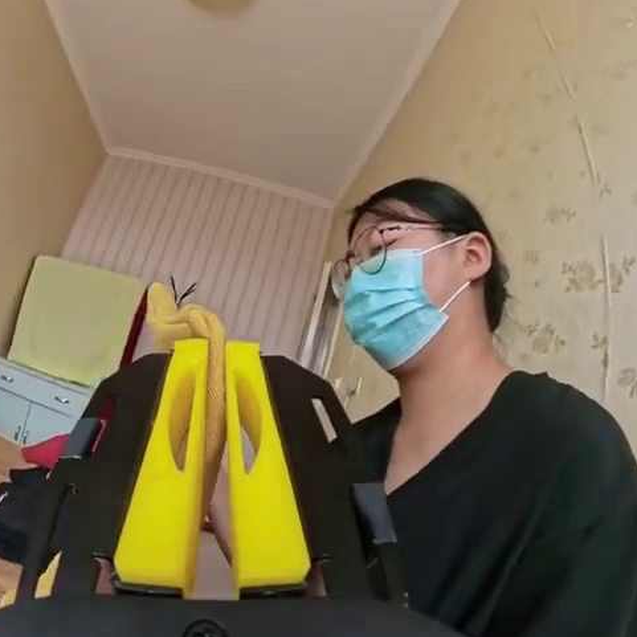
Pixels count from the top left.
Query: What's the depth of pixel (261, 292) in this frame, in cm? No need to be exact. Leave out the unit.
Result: 354
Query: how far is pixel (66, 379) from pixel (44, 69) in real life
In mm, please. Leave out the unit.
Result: 2618
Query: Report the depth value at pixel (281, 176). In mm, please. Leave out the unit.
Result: 3795
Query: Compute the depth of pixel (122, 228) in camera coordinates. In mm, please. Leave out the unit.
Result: 3354
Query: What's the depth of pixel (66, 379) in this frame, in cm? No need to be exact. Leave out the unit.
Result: 255
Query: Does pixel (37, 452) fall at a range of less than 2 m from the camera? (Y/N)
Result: Y
